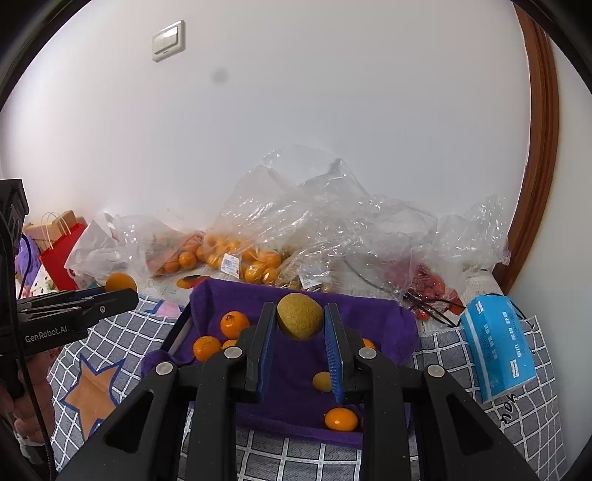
- the spot at pixel (387,417) camera depth: 0.05 m
- farther from viewpoint the spot at pixel (342,344) vs the spot at pixel (216,197): the spot at pixel (216,197)
- the spot at pixel (279,417) camera depth: 0.22 m
- camera range gap the spot at pixel (155,347) over the spot at pixel (282,396): 0.05 m
